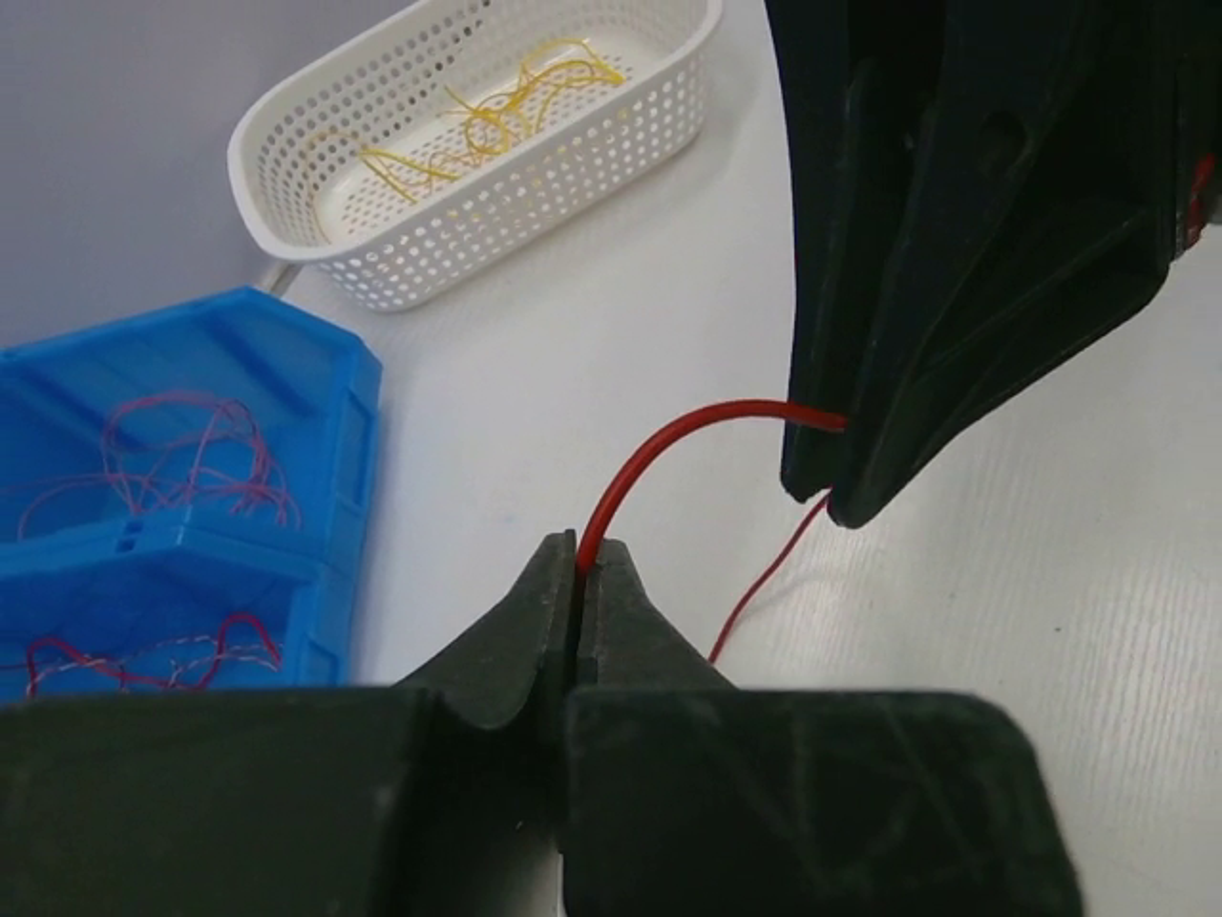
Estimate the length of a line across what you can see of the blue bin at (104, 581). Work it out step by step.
Physical size ≈ 21.1 cm
Edge pixels: (189, 304), (189, 671)
Apparent size = 671 − 304 = 367 px
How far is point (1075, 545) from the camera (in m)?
0.344
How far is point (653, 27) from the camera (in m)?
0.592
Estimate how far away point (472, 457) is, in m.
0.461
